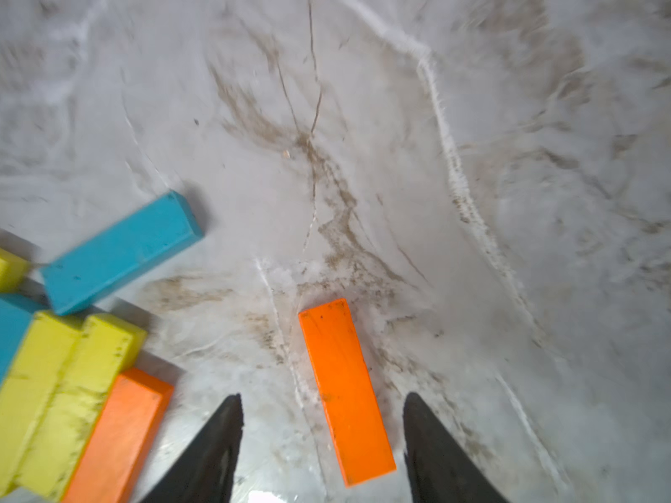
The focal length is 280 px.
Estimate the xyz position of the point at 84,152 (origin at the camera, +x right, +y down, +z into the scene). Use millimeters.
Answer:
(-169, -62, 182)

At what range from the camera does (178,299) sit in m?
0.174

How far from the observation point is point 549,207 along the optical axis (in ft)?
0.605

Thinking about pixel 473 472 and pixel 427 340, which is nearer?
pixel 473 472

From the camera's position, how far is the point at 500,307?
6.94 inches

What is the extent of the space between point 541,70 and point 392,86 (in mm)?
101

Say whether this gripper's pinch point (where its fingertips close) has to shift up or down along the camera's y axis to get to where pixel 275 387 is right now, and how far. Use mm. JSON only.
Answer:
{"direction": "down", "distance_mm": 26}

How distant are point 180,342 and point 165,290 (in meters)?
0.032

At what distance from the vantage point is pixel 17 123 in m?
0.183

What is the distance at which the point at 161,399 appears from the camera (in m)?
0.156

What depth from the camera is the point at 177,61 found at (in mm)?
190

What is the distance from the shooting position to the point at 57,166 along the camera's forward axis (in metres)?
0.180

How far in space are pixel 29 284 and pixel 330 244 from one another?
197 millimetres

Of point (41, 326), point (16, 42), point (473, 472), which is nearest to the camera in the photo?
point (473, 472)

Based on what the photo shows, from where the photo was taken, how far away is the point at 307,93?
19.0cm

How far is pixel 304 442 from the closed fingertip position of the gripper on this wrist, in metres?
0.088

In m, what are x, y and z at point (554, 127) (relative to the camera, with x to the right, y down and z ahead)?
(0.143, -0.076, 0.190)

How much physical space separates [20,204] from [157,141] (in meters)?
0.098

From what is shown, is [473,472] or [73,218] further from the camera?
[73,218]

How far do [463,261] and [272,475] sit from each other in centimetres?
16.4

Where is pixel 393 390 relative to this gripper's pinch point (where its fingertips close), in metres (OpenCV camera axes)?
(0.037, 0.026, 0.073)

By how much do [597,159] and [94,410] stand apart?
1.111 ft

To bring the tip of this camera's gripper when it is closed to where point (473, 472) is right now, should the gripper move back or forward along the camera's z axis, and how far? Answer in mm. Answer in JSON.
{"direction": "back", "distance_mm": 30}

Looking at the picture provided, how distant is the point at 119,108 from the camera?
0.608 ft

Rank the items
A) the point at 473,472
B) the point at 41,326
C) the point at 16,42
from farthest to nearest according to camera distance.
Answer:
the point at 16,42 > the point at 41,326 > the point at 473,472

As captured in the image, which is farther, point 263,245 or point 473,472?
point 263,245

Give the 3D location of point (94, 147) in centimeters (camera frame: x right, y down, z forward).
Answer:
(-16.3, -6.5, 18.2)
